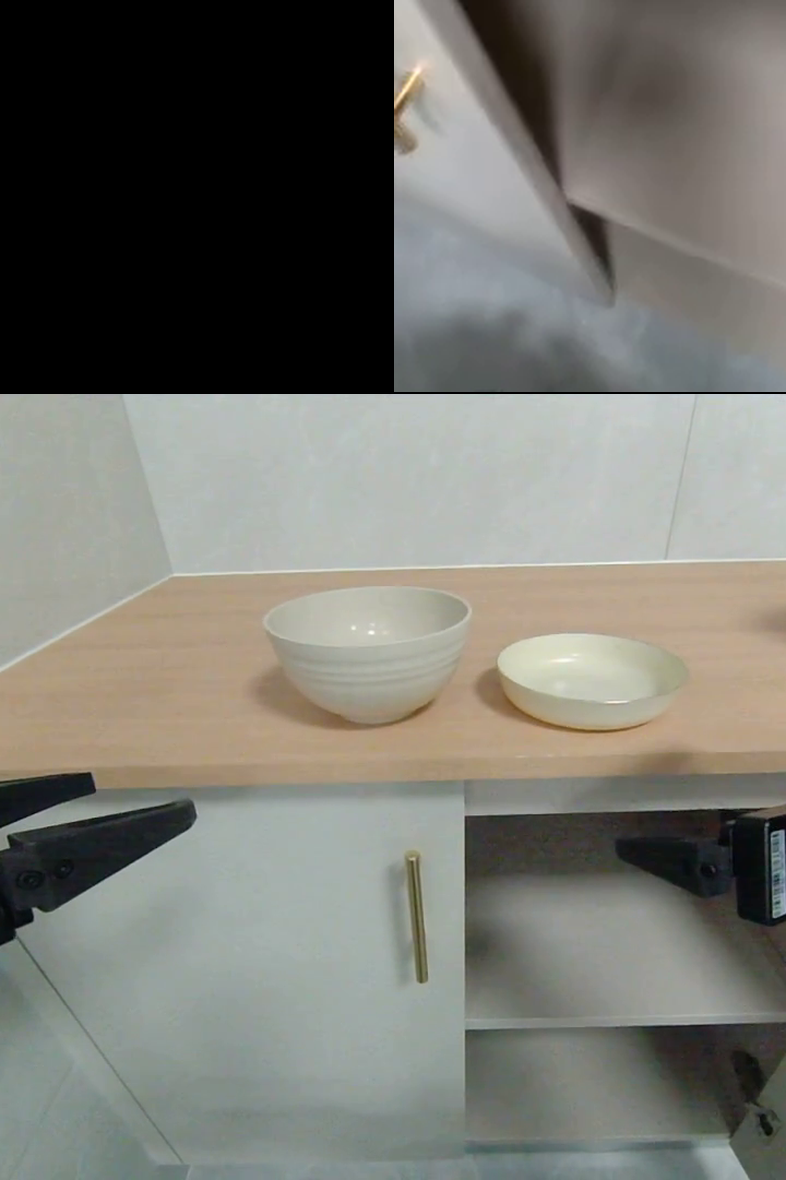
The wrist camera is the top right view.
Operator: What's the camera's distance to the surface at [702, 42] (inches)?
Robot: Around 20.4in.
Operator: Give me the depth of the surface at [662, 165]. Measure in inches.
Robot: I'd estimate 19.4in.
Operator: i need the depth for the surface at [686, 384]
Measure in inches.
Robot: The surface at [686, 384] sits about 32.9in away.
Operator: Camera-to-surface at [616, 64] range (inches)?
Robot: 20.5in, roughly.
